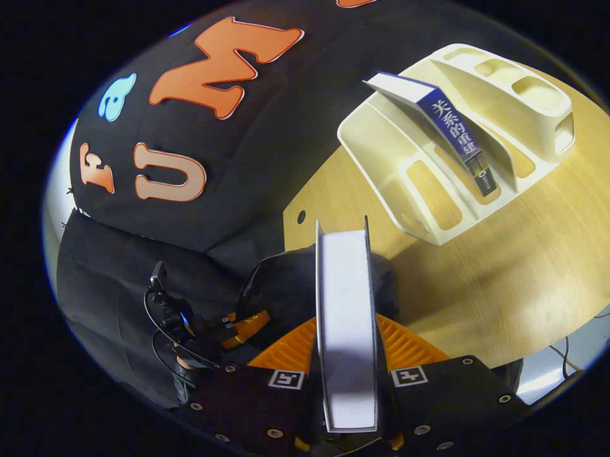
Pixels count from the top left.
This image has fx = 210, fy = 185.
> What's the distance to the blue-spined book at (457, 133) from the camera position in cm? Return JSON.
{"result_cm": 13.9}
> What's the distance to pixel (192, 192) from the camera position in cm? Return JSON.
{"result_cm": 69.8}
> What's the distance to the cream bookshelf at (434, 190) from the camera position in cm? Return JSON.
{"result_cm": 31.4}
> What's the distance to pixel (326, 273) from the camera position in cm? Return JSON.
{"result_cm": 12.4}
> What's the distance to pixel (471, 235) from the camera position in cm? Return JSON.
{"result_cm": 23.8}
> What's the distance to pixel (197, 110) from the camera position in cm? Return JSON.
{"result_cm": 41.7}
> What is the distance between the cream bookshelf at (434, 190) and the blue-spined book at (457, 133), measured point to point in cm? Return JSON.
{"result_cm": 19.9}
